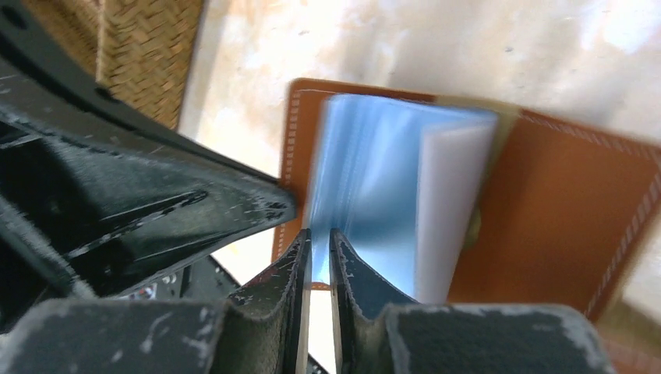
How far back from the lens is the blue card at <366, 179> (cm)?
13.6
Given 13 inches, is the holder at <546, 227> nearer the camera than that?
yes
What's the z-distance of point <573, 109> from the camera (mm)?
125
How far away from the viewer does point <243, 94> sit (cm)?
23.0
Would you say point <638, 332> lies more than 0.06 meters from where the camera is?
yes
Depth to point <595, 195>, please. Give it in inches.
4.9
